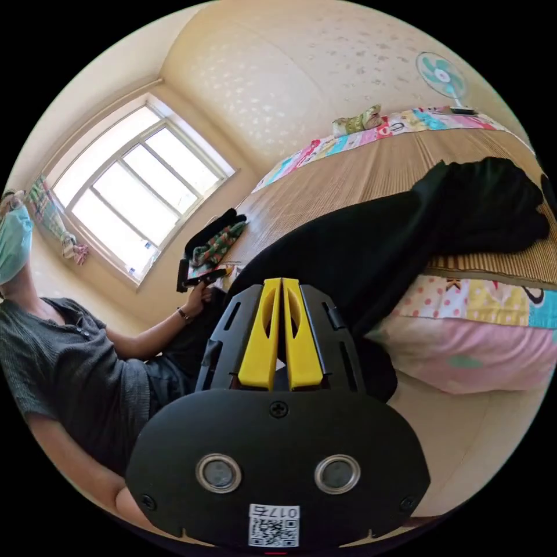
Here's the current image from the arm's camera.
Q: Say the depth of the spot at <167, 190>.
A: about 1.52 meters
Q: Say the depth of the spot at <202, 163>.
A: about 1.73 meters
Q: Say the depth of the spot at <142, 228>.
A: about 1.42 meters
Q: Say the depth of the spot at <169, 172>.
A: about 1.48 meters
Q: Say the depth of the spot at <305, 194>.
A: about 0.60 meters
Q: Say the depth of the spot at <234, 153>.
A: about 1.72 meters
Q: Find the distance between the spot at <279, 149> and the camera.
A: about 1.52 meters
